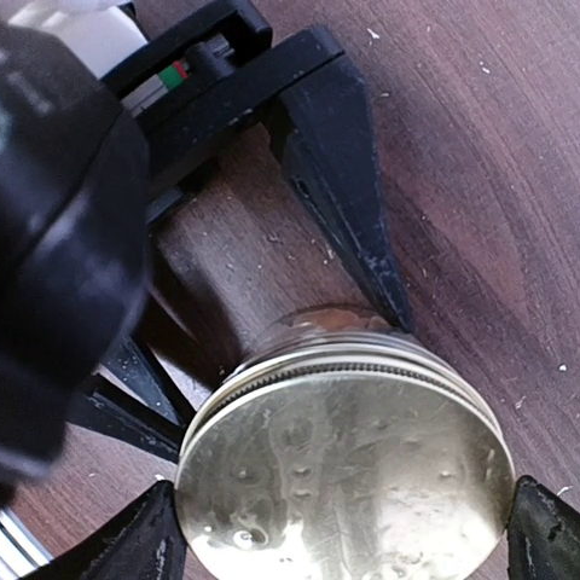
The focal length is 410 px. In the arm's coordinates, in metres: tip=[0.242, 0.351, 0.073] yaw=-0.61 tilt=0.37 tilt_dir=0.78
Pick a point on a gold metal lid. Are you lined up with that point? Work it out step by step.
Gold metal lid: pixel (344, 458)
Going straight down, the gripper lands at: (344, 506)
Error right in the image ≈ 0.000 m
Error up in the image ≈ 0.019 m
Image right, in the arm's axes = (cos(yaw), sin(yaw)) = (cos(-0.61), sin(-0.61)) = (0.820, -0.573)
Image up, in the arm's axes = (-sin(yaw), cos(yaw)) = (0.573, 0.820)
Move = error right * image right + error up * image up = 0.000 * (0.820, -0.573) + 0.019 * (0.573, 0.820) = (0.011, 0.016) m
Goal = tip + move = (0.242, 0.351) + (0.011, 0.016) = (0.253, 0.367) m
Distance to move = sqrt(0.011^2 + 0.016^2) = 0.019 m
Lined up (within 0.02 m)? 0.019 < 0.02, so yes
